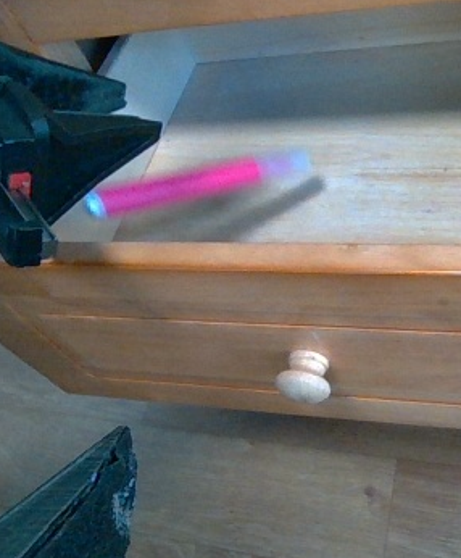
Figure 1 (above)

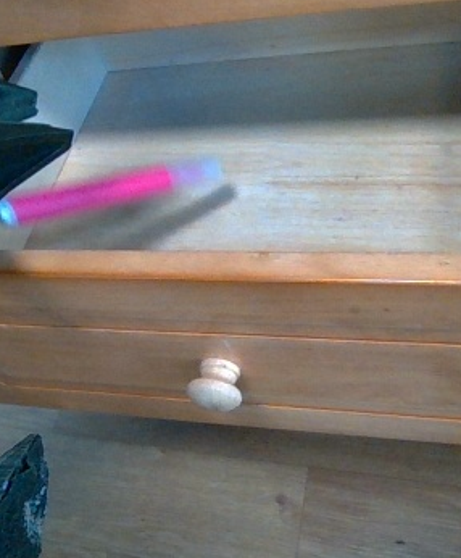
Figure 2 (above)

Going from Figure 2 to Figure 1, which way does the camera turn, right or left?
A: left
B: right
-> A: left
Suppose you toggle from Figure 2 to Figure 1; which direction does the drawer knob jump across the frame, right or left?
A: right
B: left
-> A: right
